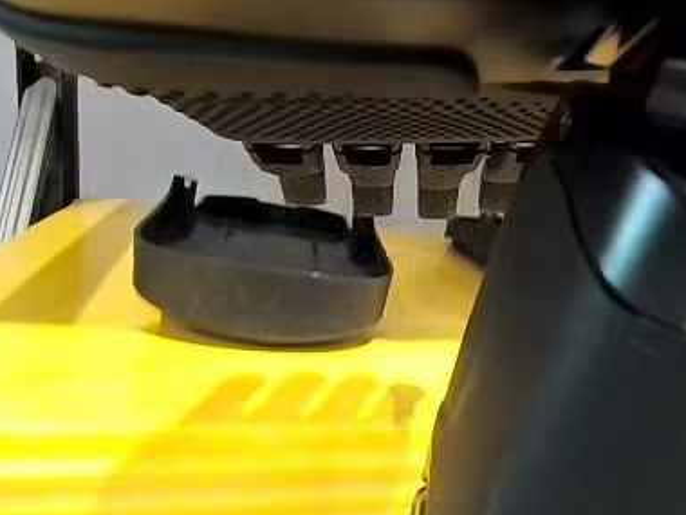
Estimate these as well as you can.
How far into the scene is the spot at pixel (578, 214), counting from the camera? Tell me briefly.

Around 2.3 inches.

Depth of the spot at pixel (515, 432) from the viewer? Tell me briefly.

Maybe 2.5 inches.

how far away is the spot at pixel (416, 120) from the spot at pixel (564, 349)
Tell me briefly.

Around 1.8 inches, point to point.

Which of the two, the spot at pixel (621, 65) or the spot at pixel (212, 423), is further from the camera? Answer in a sentence.

I'd go with the spot at pixel (212, 423).

how far the spot at pixel (212, 423) from the spot at pixel (515, 432)
Tell me briefly.

Close to 5.3 inches.

